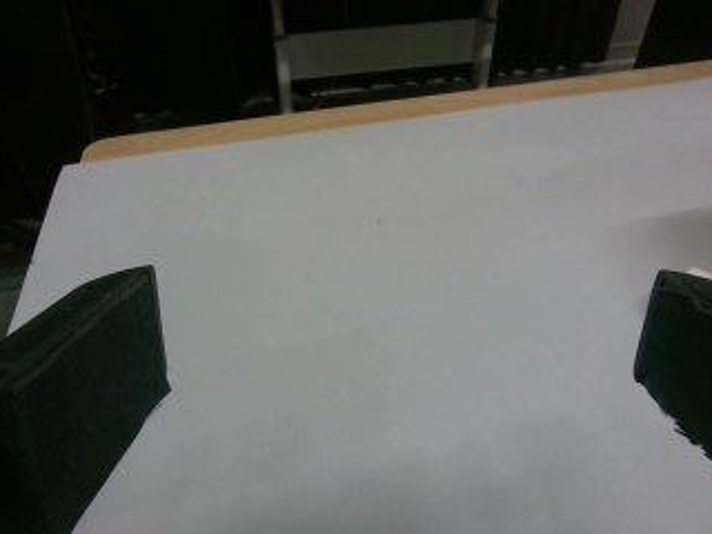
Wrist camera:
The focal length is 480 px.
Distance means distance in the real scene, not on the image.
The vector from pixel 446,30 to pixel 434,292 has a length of 1.694 meters.
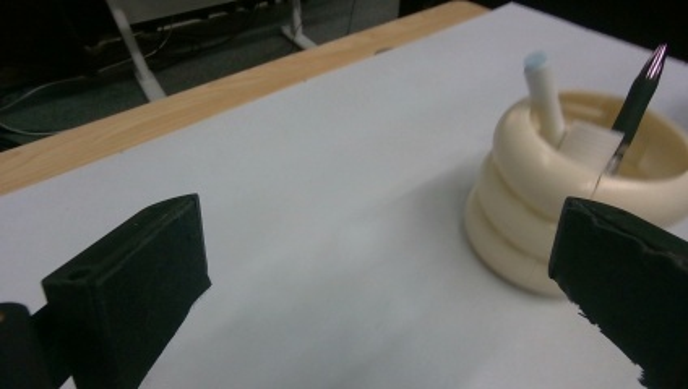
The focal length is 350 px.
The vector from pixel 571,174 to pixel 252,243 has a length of 0.202 meters.
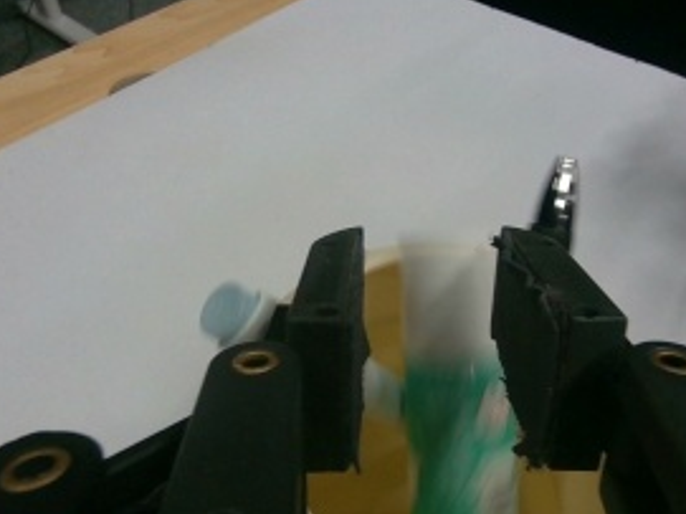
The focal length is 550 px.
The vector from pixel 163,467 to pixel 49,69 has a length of 0.410 meters.
